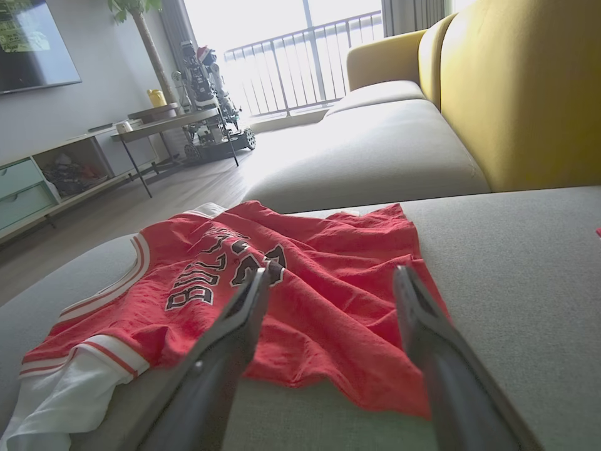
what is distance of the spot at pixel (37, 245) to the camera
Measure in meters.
2.04 metres
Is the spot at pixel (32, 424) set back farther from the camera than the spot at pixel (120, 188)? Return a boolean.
false
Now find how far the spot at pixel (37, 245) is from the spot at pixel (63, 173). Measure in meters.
0.66 metres
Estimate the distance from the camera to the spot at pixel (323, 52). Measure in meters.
3.76 metres
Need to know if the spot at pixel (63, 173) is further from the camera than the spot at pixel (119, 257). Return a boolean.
true
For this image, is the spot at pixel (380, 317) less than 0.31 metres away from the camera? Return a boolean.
true
